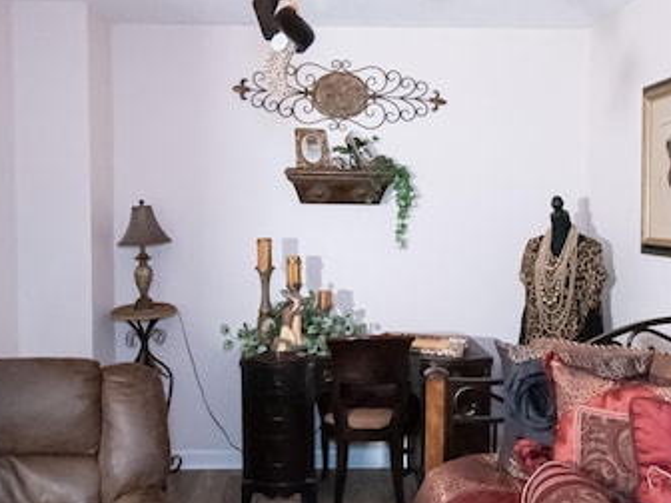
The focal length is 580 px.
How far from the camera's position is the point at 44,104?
3.08 m

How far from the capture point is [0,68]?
296 cm

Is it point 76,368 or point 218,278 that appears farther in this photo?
point 218,278

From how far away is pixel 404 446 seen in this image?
312 centimetres

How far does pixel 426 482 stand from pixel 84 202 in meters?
2.17

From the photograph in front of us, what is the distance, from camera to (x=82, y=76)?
10.0 ft

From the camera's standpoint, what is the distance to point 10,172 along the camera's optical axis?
122 inches

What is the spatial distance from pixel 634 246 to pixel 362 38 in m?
1.84

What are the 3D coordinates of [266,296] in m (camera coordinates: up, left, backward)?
(-0.21, 0.33, -3.12)

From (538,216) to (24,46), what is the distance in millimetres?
2839

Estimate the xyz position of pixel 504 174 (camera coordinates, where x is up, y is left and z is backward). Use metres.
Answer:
(0.45, -0.98, -3.23)

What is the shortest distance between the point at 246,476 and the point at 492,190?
1944 millimetres

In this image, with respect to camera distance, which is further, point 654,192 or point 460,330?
point 460,330

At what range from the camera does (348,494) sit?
3176 mm

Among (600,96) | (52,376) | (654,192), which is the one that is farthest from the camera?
(600,96)

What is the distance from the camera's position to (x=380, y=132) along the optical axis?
129 inches

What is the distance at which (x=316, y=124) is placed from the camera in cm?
330

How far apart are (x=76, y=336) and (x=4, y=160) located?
36.4 inches

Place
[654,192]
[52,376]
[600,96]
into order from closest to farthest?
[52,376]
[654,192]
[600,96]

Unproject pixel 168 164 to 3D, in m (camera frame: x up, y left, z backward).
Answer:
(0.50, 0.91, -3.39)

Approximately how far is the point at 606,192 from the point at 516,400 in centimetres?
159

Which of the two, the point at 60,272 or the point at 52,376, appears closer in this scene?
the point at 52,376

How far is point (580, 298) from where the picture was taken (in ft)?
8.71
